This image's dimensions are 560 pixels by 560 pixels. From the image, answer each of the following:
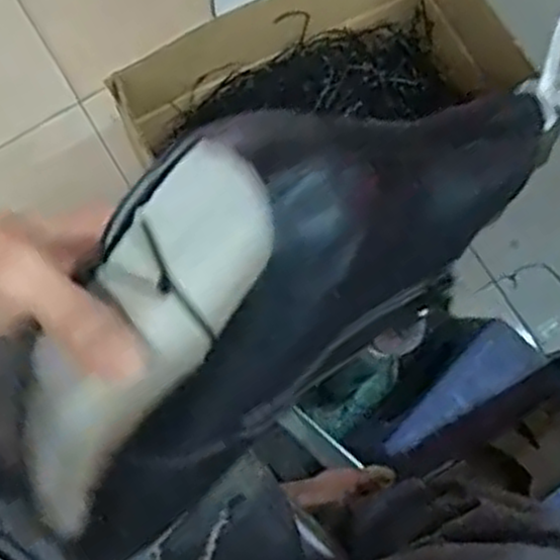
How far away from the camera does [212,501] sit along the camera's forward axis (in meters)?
0.538

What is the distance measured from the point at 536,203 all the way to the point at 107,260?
1055 mm

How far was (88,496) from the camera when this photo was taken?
0.338 meters

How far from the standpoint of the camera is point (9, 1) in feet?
4.634

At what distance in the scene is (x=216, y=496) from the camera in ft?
1.765

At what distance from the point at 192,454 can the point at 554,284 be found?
1042 mm

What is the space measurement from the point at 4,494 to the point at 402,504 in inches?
10.82

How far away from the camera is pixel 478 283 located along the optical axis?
49.37 inches

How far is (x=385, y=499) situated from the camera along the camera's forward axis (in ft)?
1.925

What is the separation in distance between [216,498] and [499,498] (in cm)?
18.2

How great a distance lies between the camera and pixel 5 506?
43.5 centimetres

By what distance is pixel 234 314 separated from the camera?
0.244 metres

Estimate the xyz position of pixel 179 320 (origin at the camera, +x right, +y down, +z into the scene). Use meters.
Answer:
(-0.034, 0.014, 0.274)

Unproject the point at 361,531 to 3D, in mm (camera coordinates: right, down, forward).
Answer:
(58, 178, 578)

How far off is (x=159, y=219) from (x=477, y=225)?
13.1cm

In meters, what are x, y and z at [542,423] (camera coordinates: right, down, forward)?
(0.298, 0.162, 0.915)

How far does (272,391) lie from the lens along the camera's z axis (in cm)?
28.3
